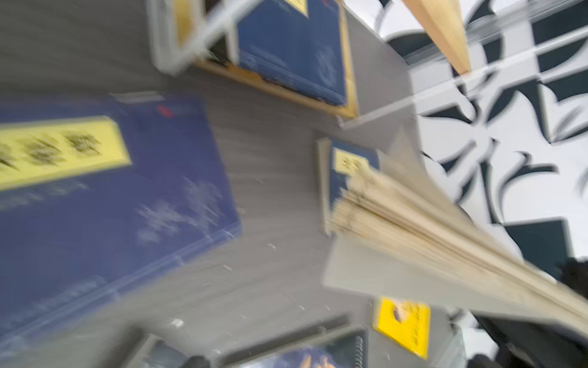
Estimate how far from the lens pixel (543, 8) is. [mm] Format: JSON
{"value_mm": 654}
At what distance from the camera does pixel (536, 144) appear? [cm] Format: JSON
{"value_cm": 66.3}
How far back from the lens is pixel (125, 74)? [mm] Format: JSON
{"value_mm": 272}
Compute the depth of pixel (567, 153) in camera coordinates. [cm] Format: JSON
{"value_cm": 62.1}
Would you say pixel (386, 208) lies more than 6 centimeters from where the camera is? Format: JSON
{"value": true}
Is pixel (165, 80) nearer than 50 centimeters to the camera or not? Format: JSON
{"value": true}
